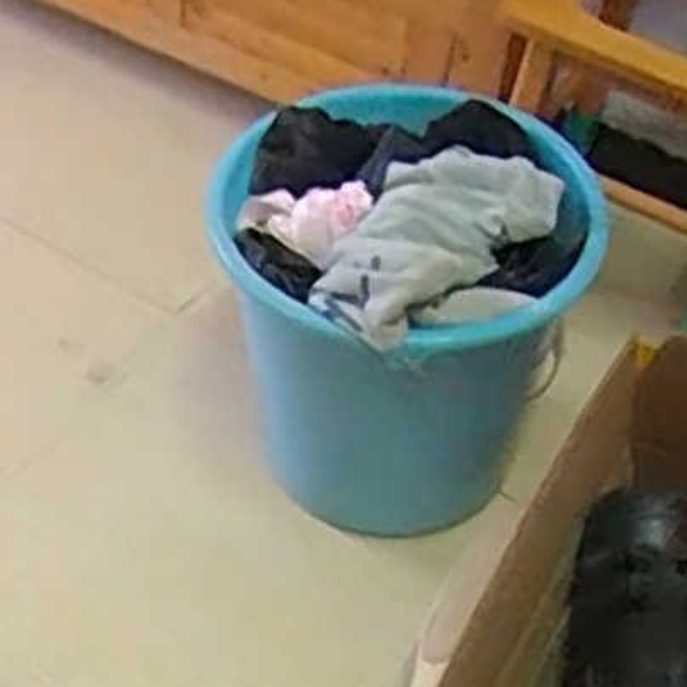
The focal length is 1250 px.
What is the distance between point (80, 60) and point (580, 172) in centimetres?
100.6

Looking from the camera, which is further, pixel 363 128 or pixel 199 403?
pixel 199 403

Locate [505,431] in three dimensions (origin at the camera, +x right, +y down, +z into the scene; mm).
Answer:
(173, 94, 1327)

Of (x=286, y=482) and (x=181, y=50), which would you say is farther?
(x=181, y=50)

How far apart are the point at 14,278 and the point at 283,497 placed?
0.483m

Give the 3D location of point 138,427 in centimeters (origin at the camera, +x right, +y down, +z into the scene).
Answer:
(-24.2, 10.0, 146.9)

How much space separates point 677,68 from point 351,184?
39.7 cm

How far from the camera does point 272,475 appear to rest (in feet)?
4.572

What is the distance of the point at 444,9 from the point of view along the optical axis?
151.2cm

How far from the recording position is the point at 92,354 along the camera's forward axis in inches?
60.43

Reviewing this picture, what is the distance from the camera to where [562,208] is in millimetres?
1208

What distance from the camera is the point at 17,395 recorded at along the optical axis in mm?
1504

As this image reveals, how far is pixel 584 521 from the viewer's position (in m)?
1.110

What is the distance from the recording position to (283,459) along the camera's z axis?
138.2cm

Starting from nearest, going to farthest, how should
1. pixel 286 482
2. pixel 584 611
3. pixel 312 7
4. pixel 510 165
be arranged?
pixel 584 611 → pixel 510 165 → pixel 286 482 → pixel 312 7

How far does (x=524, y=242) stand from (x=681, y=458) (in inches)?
10.15

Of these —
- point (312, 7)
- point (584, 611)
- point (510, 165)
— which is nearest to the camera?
point (584, 611)

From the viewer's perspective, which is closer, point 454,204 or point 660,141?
point 454,204

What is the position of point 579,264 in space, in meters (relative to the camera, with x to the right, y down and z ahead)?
(0.219, -0.073, 1.170)

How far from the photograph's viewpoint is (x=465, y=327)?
1.090 m

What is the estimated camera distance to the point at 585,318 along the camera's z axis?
1.535m

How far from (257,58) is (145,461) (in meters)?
0.605

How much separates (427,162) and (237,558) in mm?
475
